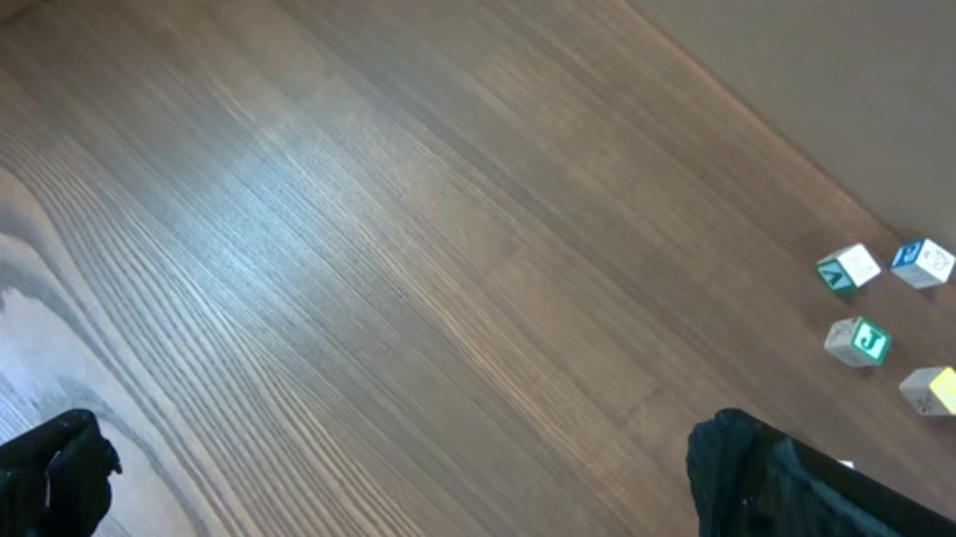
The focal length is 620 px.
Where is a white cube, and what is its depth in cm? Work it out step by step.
Pixel: (922, 263)
Edges: (910, 284), (936, 245)
Size in pixels = sqrt((936 - 910)^2 + (284 - 245)^2) = 47 px
Real size: about 4.1 cm
Distance from the camera = focal length * real size / size in pixels = 620 * 4.1 / 47 = 54.1 cm
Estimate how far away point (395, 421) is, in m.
0.490
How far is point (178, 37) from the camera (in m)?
0.580
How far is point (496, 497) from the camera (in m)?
0.479
